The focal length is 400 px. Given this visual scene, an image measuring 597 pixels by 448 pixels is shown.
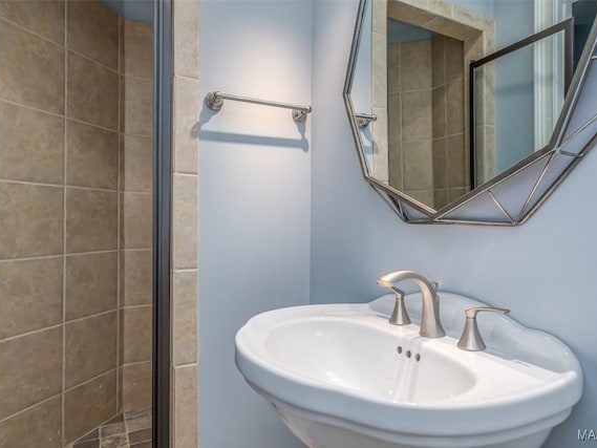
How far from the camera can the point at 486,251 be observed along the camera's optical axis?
2.56 feet

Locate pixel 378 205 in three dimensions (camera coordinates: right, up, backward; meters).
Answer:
(0.22, 0.05, -1.07)

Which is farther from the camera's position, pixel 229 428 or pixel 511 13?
pixel 229 428

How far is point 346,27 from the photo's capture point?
3.94 feet

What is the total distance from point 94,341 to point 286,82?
4.76 ft

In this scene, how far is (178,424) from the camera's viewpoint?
115cm

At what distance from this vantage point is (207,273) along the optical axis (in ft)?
3.91

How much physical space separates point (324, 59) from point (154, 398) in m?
1.18

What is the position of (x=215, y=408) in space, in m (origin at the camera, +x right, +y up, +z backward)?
(-0.25, -0.56, -1.21)

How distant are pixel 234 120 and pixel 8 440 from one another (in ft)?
4.74

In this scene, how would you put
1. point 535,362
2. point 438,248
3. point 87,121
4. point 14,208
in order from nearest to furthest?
point 535,362 → point 438,248 → point 14,208 → point 87,121

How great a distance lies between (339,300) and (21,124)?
1.37 metres

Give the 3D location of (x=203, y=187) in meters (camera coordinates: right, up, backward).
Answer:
(-0.28, 0.11, -1.18)

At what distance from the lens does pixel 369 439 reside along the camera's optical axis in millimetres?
528

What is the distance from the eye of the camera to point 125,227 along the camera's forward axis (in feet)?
6.57

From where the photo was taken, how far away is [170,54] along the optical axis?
45.6 inches

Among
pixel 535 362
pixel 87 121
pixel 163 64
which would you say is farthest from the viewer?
pixel 87 121

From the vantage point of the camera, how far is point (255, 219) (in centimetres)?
127

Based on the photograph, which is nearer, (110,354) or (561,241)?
(561,241)

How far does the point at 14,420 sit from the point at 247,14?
5.51ft

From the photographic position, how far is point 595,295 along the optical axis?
61 centimetres

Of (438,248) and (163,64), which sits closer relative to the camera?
(438,248)

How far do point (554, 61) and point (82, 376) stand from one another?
2.03 metres
